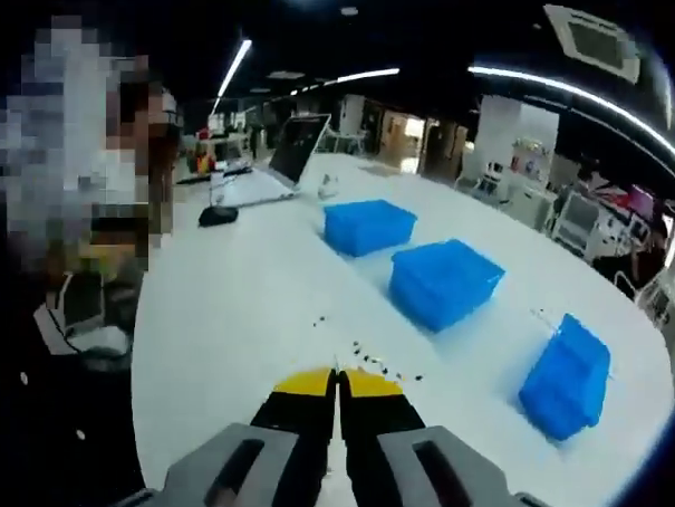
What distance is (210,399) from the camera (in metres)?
0.170

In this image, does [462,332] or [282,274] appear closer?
[462,332]

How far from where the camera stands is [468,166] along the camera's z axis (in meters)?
2.843

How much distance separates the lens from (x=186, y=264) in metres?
0.353

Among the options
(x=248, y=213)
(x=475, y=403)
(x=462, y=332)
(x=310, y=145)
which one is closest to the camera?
(x=475, y=403)

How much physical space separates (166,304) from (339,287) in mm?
258

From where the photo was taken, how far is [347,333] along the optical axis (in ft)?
0.870

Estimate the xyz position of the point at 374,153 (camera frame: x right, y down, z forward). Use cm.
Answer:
(75.6, -205.8, 451.3)

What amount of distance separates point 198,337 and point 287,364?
0.378 feet

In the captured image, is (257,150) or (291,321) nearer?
(291,321)

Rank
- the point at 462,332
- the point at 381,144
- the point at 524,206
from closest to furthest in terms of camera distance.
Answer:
1. the point at 462,332
2. the point at 524,206
3. the point at 381,144

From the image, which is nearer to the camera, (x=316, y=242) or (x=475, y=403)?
(x=475, y=403)

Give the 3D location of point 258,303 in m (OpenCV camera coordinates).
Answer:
(-0.105, 0.066, 0.296)

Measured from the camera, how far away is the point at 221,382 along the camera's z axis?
18.9 centimetres

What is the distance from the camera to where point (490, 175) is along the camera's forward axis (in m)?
2.825

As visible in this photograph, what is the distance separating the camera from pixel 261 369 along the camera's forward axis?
0.695ft

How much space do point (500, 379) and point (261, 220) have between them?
1.762 feet

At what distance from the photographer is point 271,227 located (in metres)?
0.495

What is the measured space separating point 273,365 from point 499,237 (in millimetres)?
663

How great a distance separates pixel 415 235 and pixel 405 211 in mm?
71

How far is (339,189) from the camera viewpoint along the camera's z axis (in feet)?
2.587

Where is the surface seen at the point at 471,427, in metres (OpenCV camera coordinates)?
(0.131, 0.169, 0.155)

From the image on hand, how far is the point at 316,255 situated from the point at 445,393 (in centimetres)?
29.8
